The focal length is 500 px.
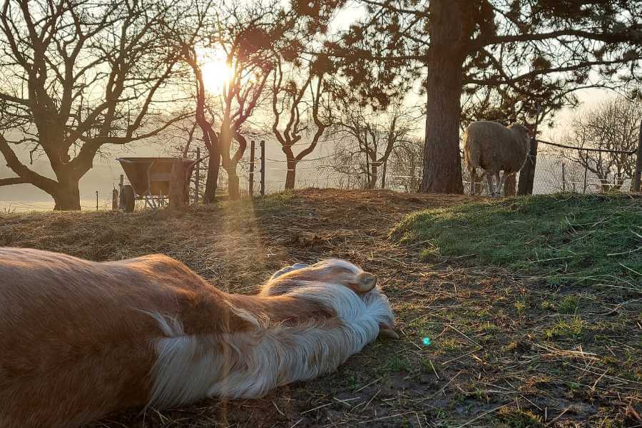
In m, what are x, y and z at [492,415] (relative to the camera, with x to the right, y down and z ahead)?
(0.63, 0.73, 1.81)

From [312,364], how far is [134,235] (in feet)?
12.7

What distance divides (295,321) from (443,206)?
503 centimetres

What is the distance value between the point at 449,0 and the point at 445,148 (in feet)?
8.90

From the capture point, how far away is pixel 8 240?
5277 millimetres

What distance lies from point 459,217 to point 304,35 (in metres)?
7.21

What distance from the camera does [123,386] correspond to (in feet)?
5.12

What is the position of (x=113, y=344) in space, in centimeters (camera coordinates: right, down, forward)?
(-63, 39, 150)

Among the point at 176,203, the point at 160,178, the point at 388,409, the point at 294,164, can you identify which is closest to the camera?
the point at 388,409

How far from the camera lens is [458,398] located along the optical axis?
1.95 metres

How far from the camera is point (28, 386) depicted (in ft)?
4.43

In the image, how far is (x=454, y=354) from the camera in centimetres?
234

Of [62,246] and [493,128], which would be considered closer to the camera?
[62,246]

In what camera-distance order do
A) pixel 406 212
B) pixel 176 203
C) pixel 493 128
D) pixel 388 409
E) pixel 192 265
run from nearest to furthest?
pixel 388 409, pixel 192 265, pixel 406 212, pixel 176 203, pixel 493 128

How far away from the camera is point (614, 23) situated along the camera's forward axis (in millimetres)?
8453

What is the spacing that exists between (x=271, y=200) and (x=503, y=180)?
5.21 meters

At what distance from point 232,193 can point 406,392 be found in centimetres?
1145

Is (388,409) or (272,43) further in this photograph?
(272,43)

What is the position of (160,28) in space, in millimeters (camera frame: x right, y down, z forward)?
(-4491, -5188, 13891)

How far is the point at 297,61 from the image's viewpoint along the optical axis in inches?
441

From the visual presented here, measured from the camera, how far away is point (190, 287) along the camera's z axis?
1.93 meters

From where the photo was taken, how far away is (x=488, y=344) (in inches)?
95.4

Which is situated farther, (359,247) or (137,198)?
(137,198)
